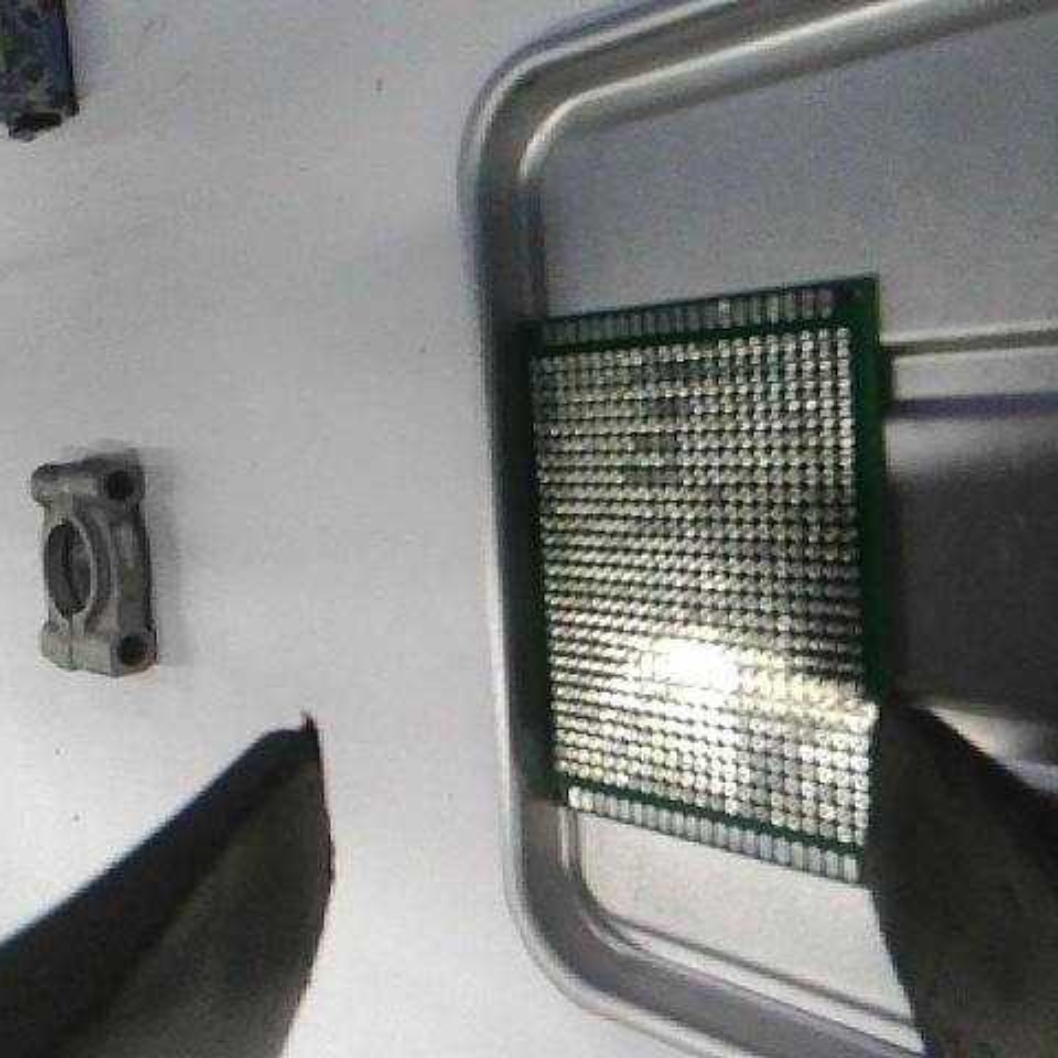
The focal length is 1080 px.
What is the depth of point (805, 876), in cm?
15.1
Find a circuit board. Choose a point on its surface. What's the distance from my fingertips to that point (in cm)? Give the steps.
Where the fingertips would meet: at (603, 801), depth ≈ 11.7 cm
Circuit board: at (710, 463), depth ≈ 15.2 cm
Forward = object depth − fingertip depth = 15.2 − 11.7 = 3.5 cm
Right of the fingertips ≈ 1.6 cm
Down from the fingertips ≈ -3.8 cm
Distance = √(forward² + right² + down²) = √(3.5² + 1.6² + (-3.8)²) = 5.4 cm
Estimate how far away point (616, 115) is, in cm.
15.7
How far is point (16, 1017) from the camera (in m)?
0.067
